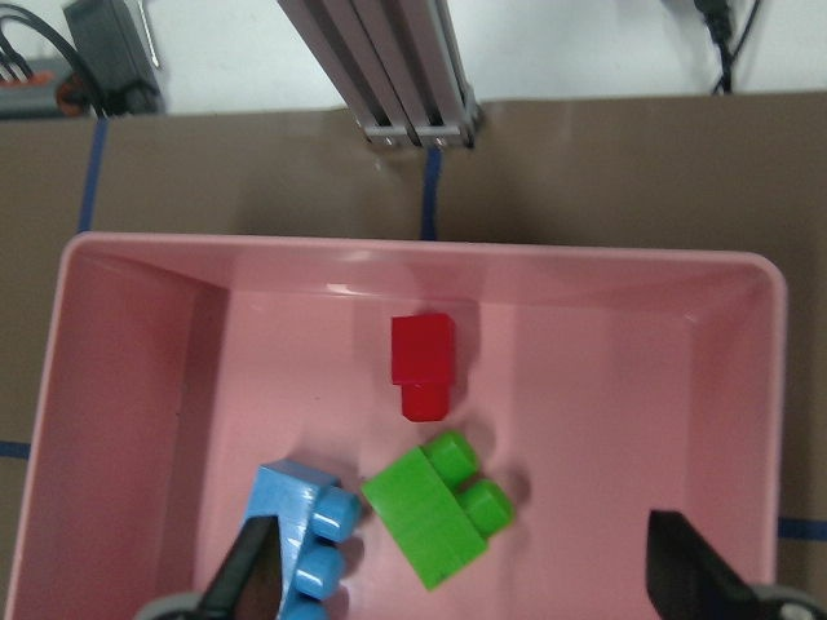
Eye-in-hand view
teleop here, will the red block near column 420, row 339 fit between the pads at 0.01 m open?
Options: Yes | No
No
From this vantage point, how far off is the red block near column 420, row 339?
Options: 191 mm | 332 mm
332 mm
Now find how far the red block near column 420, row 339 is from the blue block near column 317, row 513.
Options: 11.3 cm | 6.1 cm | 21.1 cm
11.3 cm
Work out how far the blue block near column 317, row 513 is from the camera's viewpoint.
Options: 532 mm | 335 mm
335 mm
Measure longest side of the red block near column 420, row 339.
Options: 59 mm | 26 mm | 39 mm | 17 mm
59 mm
